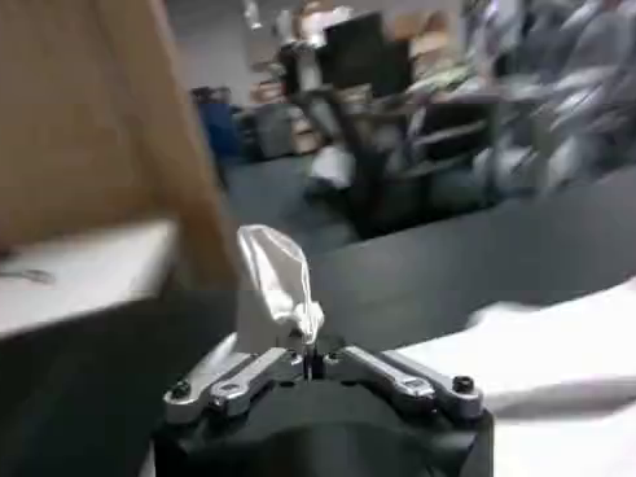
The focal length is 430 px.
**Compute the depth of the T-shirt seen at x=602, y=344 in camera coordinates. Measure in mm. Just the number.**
328

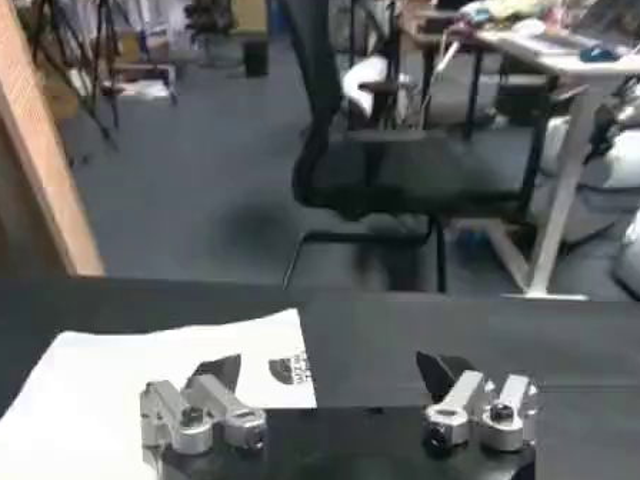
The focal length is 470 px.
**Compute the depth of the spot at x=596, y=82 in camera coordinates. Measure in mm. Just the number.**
1201

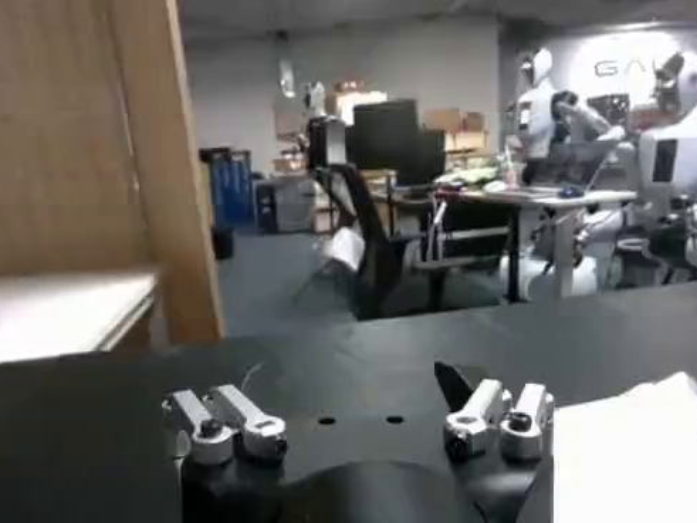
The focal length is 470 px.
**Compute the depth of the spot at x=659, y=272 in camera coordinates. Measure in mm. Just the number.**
3045

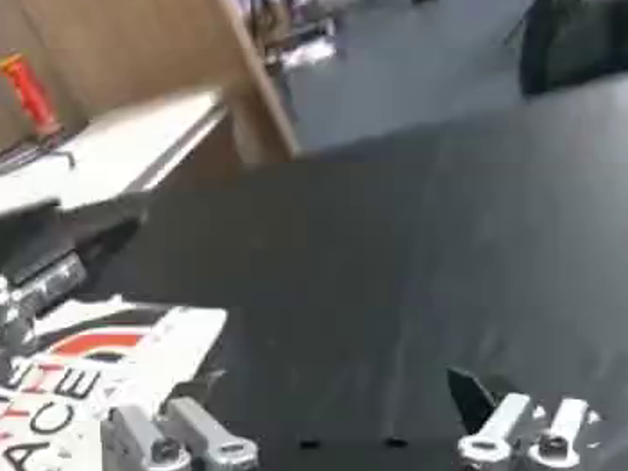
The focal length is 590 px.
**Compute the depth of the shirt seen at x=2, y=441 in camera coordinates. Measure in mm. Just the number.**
413

